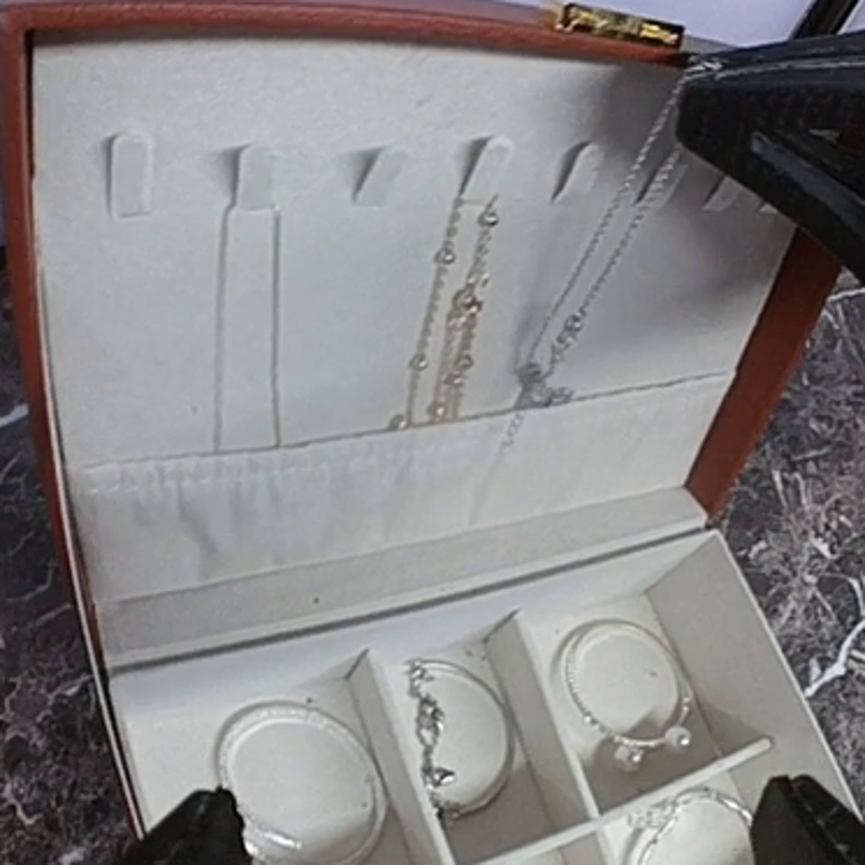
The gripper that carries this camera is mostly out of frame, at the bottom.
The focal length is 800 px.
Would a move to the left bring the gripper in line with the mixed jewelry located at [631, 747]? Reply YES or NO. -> NO
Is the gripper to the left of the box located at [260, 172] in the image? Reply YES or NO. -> NO
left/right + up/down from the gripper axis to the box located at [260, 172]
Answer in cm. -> left by 4.8, up by 6.9
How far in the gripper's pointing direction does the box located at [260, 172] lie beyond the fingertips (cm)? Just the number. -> 9.4
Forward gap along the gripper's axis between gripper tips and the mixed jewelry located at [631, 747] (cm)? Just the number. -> 14.5
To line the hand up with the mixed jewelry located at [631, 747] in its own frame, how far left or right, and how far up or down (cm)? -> right by 5.3, down by 14.8
